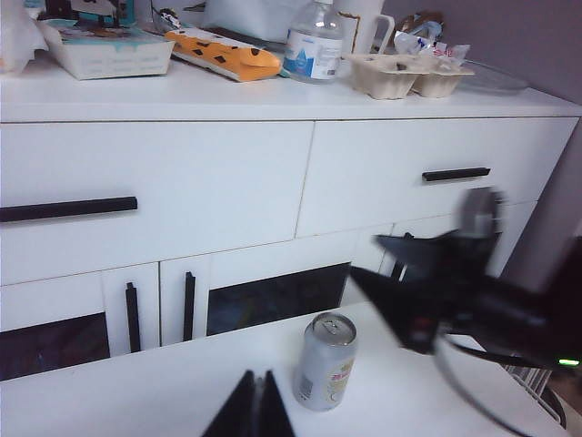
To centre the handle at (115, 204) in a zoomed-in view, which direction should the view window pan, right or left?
Left
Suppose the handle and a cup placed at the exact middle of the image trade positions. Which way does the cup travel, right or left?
Left
